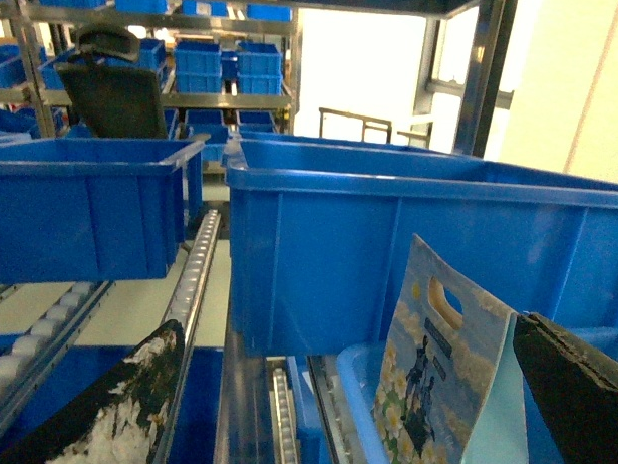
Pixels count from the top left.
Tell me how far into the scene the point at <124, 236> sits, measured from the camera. The point at <124, 236> sits about 565 millimetres away.
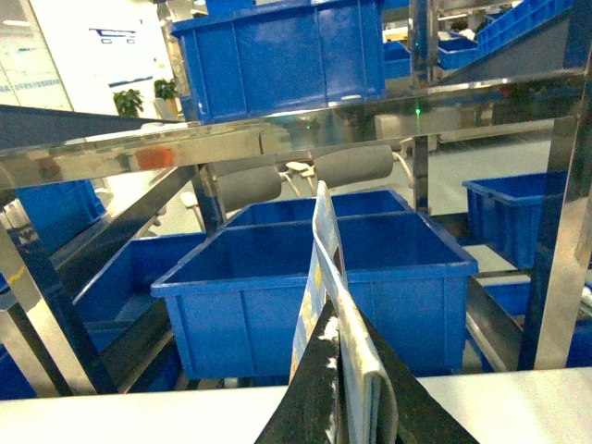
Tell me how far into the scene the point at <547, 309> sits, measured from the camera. The point at <547, 309> sits about 426 millimetres away.
